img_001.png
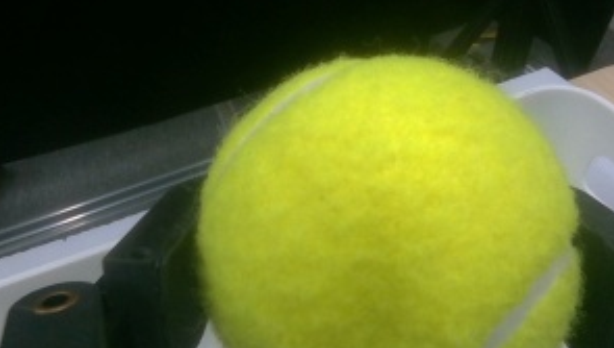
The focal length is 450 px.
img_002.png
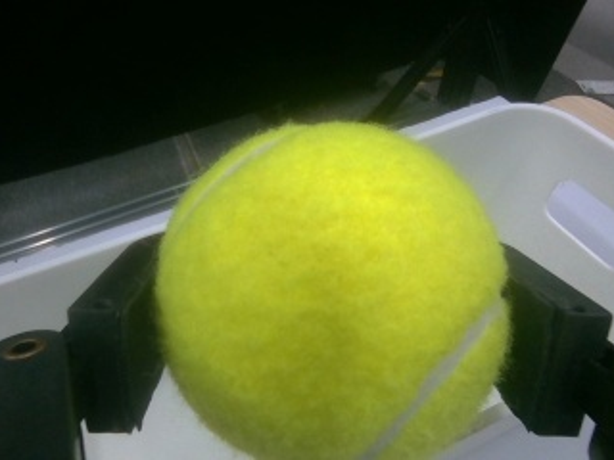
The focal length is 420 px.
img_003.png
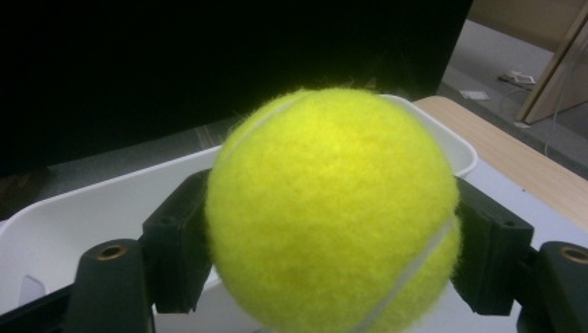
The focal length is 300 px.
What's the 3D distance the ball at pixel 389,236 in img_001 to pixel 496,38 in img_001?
60.9 inches
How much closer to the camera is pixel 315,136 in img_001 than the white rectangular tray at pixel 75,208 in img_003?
4.7 inches
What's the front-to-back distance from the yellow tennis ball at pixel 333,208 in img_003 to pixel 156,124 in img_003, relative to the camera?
42.3 inches
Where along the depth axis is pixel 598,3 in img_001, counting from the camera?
44.4 inches
